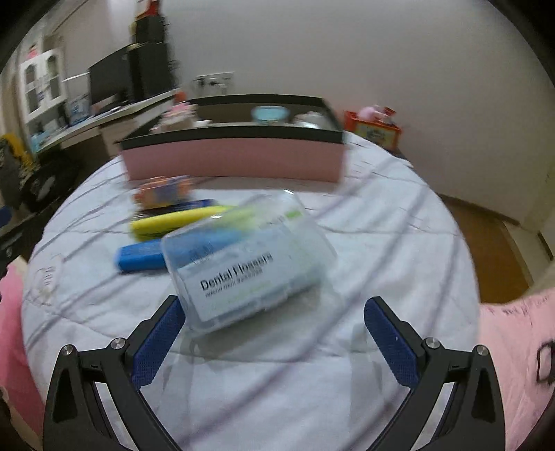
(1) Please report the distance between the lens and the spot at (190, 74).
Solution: About 102.9 centimetres
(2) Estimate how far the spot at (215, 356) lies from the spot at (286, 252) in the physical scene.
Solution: About 6.8 centimetres
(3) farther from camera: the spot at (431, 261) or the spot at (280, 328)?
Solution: The spot at (431, 261)
